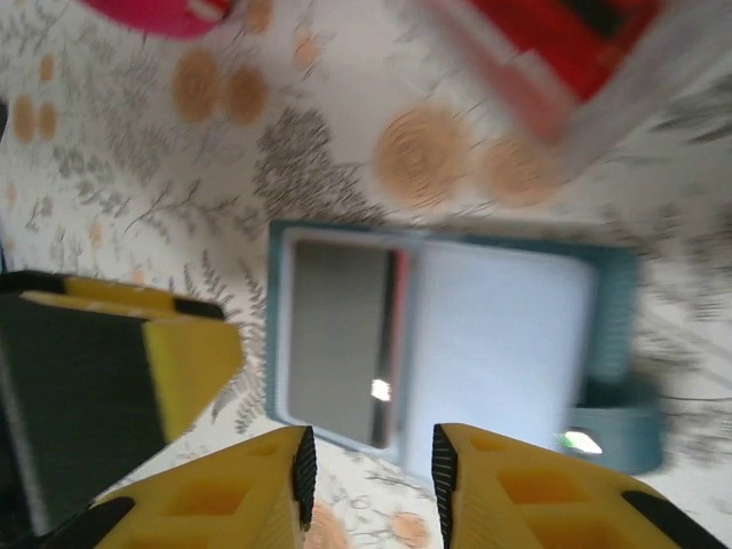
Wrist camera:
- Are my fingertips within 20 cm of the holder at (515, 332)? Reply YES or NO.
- YES.
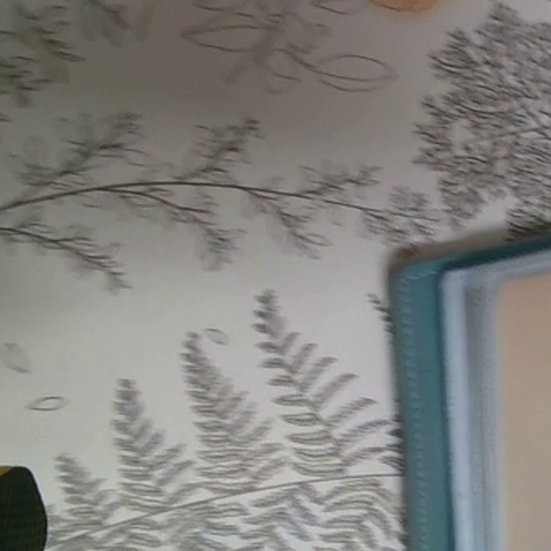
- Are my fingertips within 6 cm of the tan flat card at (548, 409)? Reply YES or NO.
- NO.
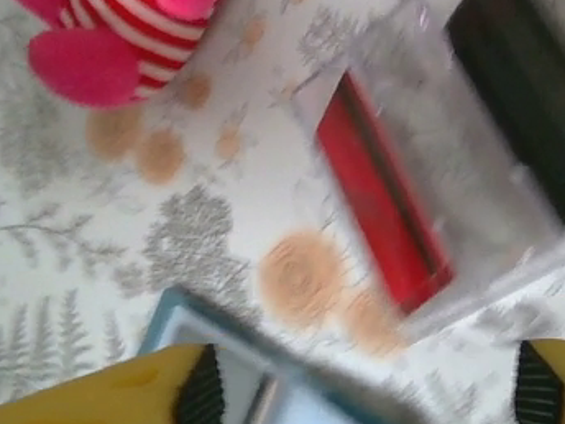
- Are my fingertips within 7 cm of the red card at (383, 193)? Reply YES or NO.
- NO.
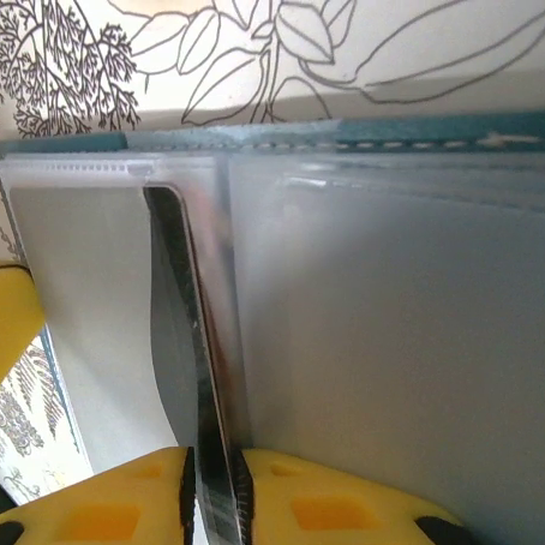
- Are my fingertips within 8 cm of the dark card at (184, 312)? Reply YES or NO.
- YES.
